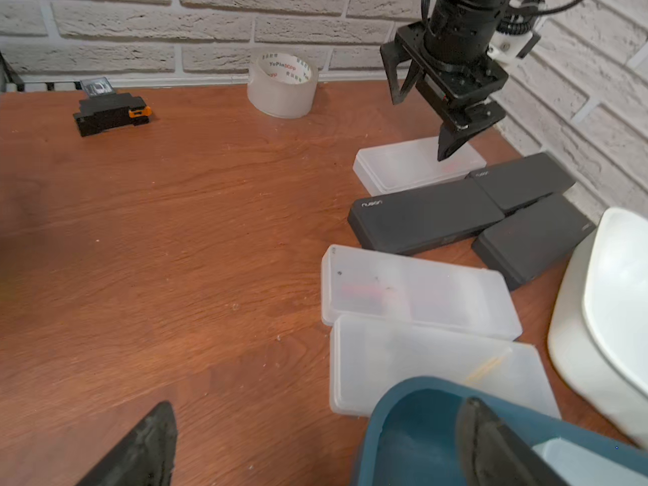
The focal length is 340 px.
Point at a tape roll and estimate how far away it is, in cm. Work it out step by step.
Position in the image: (285, 101)
Edges: (248, 77), (314, 92)
Apparent size = √((314 − 248)² + (92 − 77)²) = 68 px
Physical size ≈ 9.1 cm
Distance from the camera = focal length × physical size ÷ apparent size = 340 × 9.1 ÷ 68 = 45.5 cm
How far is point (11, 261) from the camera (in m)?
0.27
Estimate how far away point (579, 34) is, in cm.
51.7
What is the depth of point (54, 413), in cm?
22.1
